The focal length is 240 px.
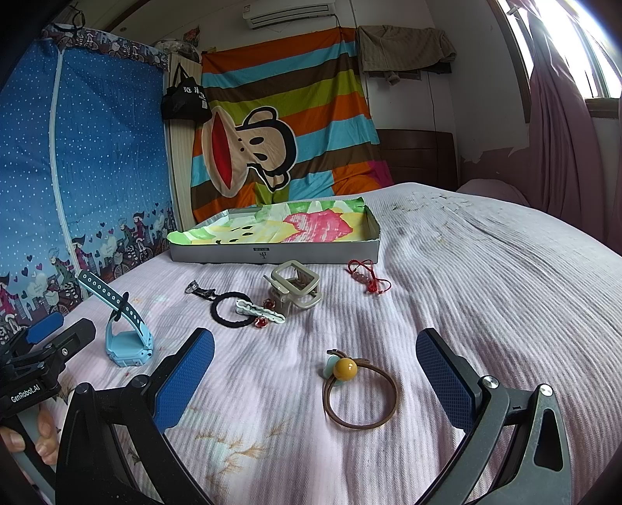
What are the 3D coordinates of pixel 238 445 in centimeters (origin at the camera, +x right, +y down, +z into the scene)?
(-4.6, 11.4, 11.1)

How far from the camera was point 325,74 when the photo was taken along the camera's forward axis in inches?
54.82

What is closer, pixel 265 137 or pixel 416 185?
pixel 416 185

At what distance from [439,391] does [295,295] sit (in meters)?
0.18

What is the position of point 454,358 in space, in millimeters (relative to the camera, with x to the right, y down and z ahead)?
(56, 38, 76)

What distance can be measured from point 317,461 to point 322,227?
42.4 centimetres

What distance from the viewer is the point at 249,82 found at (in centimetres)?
139.0

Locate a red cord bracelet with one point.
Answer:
(367, 274)

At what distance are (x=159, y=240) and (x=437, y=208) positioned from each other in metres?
1.21

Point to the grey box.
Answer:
[272,254]

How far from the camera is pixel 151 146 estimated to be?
0.94 m

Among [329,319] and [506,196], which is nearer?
[329,319]

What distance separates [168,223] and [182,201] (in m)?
0.28

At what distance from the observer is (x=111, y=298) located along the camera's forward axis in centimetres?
14.9

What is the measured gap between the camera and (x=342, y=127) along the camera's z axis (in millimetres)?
1439

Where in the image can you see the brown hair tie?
[359,392]

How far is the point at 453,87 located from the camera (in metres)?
1.26

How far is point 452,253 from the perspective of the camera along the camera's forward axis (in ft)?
0.92

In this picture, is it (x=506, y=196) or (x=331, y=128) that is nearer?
(x=506, y=196)

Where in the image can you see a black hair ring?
[232, 316]

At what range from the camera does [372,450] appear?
0.358 feet

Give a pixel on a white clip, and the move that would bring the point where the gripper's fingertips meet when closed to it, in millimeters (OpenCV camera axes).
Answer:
(259, 311), offset (-60, 19, 129)
